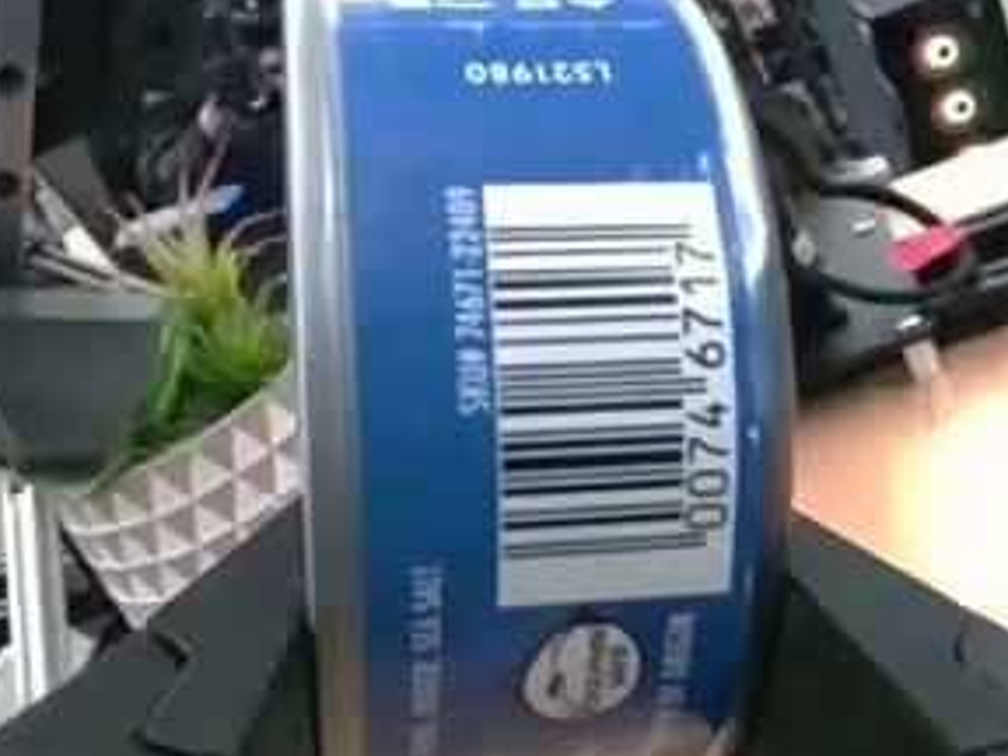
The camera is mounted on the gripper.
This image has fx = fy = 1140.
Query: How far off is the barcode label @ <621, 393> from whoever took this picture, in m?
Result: 0.077
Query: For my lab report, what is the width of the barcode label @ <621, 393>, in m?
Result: 0.017
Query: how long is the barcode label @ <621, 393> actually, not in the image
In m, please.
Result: 0.029
